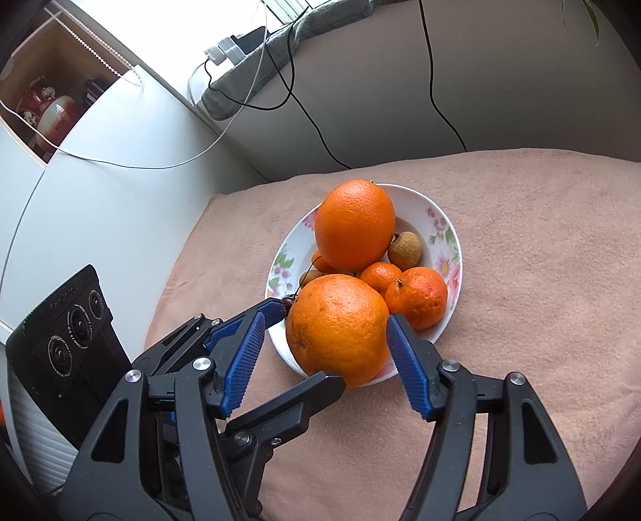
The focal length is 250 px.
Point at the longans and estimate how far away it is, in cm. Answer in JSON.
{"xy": [406, 251], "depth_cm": 17.8}
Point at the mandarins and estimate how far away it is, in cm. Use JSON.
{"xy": [419, 297], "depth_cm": 12.9}
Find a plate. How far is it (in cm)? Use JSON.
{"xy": [451, 237], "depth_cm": 15.9}
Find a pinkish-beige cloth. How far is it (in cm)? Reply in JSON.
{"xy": [521, 241], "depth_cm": 15.0}
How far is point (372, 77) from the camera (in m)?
0.286
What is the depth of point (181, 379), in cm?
6.3
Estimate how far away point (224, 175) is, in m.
0.558
